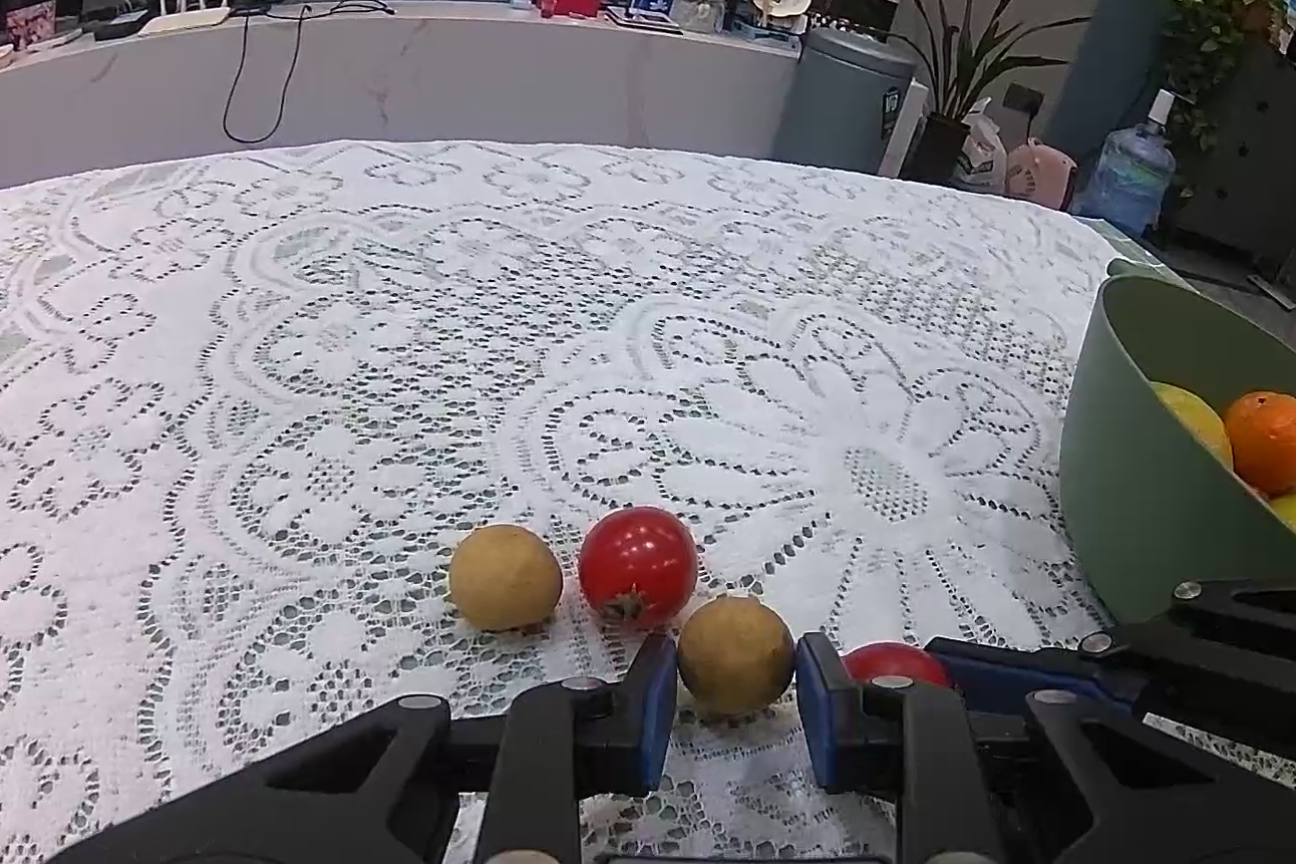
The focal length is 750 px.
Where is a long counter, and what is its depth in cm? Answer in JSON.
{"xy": [389, 64], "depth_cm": 123.5}
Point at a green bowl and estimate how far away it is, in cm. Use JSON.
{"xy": [1132, 446], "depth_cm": 19.7}
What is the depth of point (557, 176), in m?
0.399
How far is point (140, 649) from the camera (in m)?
0.137
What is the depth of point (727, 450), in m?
0.252
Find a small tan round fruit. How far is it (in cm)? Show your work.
Position in the image: (736, 654)
Opposite edges: (708, 600), (763, 709)
Size in pixels = sqrt((763 - 708)^2 + (709 - 600)^2) = 122 px
Physical size ≈ 2.6 cm
Depth = focal length * physical size / size in pixels = 750 * 2.6 / 122 = 16.0 cm
